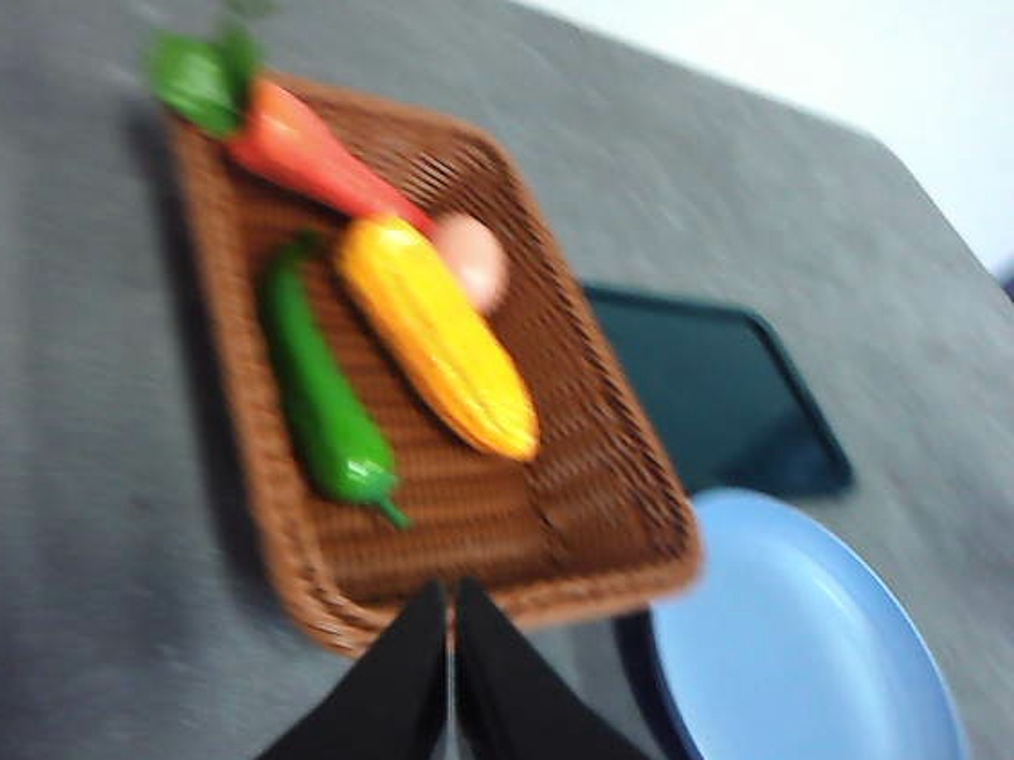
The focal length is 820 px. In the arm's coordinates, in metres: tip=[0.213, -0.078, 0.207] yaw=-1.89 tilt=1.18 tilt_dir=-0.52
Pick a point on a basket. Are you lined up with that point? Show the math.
Basket: at (400, 550)
Going straight down, the gripper lands: below the picture
Error right in the picture ≈ 0.059 m
Error up in the picture ≈ 0.135 m
Picture right, in the arm's axes = (cos(yaw), sin(yaw)) = (cos(-1.89), sin(-1.89)) = (-0.314, -0.949)
Picture up, in the arm's axes = (-sin(yaw), cos(yaw)) = (0.949, -0.314)
Move = error right × picture right + error up × picture up = 0.059 × (-0.314, -0.949) + 0.135 × (0.949, -0.314) = (0.110, -0.098) m
Target = tip + move = (0.213, -0.078) + (0.110, -0.098) = (0.323, -0.176) m
Distance to move = √(0.110² + (-0.098)²) = 0.147 m
Lined up (within 0.02 m)? 0.147 ≥ 0.02, so no
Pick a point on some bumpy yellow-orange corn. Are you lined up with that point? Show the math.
Bumpy yellow-orange corn: at (434, 334)
Going straight down, the gripper lands: below the picture
Error right in the picture ≈ 0.051 m
Error up in the picture ≈ 0.217 m
Picture right, in the arm's axes = (cos(yaw), sin(yaw)) = (cos(-1.89), sin(-1.89)) = (-0.314, -0.949)
Picture up, in the arm's axes = (-sin(yaw), cos(yaw)) = (0.949, -0.314)
Move = error right × picture right + error up × picture up = 0.051 × (-0.314, -0.949) + 0.217 × (0.949, -0.314) = (0.190, -0.117) m
Target = tip + move = (0.213, -0.078) + (0.190, -0.117) = (0.403, -0.195) m
Distance to move = √(0.190² + (-0.117)²) = 0.223 m
Lined up (within 0.02 m)? 0.223 ≥ 0.02, so no
